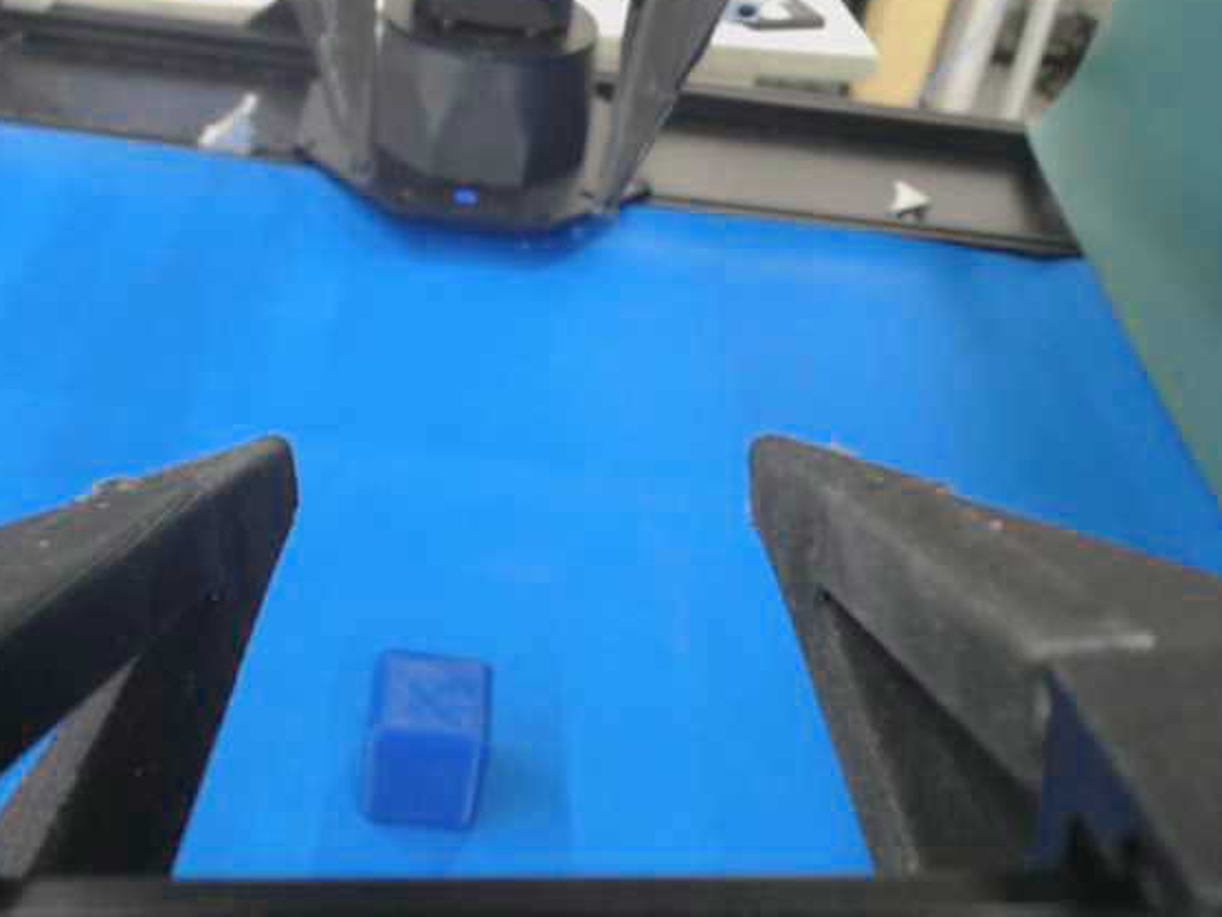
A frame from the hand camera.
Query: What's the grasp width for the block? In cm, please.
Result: Maybe 3.7 cm.
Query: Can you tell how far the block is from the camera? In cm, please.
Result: Roughly 43.9 cm.
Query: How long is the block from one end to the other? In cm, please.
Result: Probably 5.5 cm.
